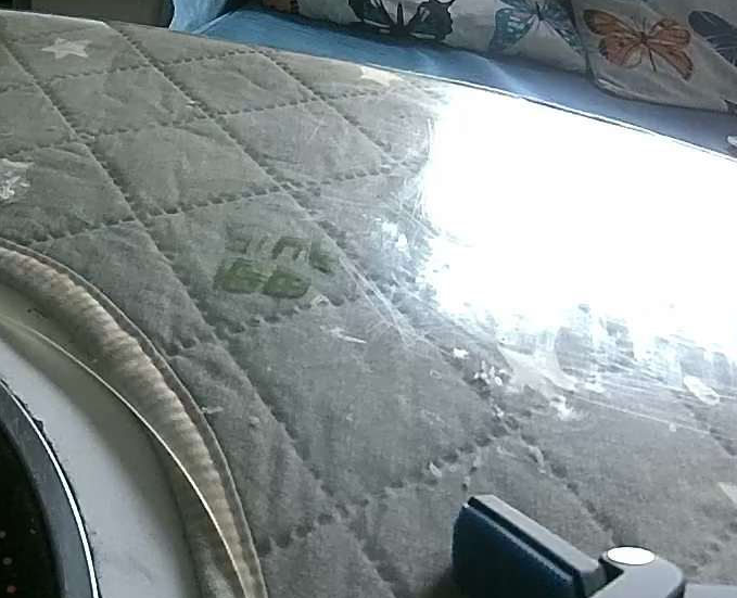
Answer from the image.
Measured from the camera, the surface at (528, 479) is 0.174 m away.
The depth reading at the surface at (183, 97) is 0.293 m.
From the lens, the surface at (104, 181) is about 0.239 m away.
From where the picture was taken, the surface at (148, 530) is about 0.150 m away.
